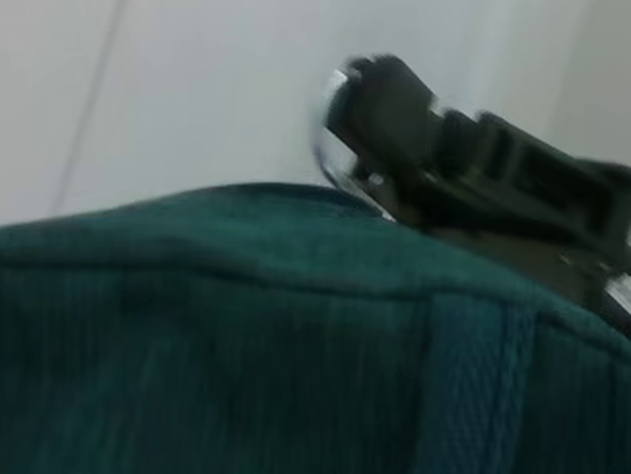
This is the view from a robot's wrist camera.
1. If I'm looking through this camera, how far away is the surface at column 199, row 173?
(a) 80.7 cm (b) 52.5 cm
(a) 80.7 cm
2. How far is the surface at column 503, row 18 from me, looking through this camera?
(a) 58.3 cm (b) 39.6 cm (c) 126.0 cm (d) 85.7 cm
(c) 126.0 cm
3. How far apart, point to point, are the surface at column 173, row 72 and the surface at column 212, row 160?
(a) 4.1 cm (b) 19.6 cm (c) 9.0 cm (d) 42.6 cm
(c) 9.0 cm
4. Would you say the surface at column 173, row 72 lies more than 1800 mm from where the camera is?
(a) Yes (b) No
(b) No
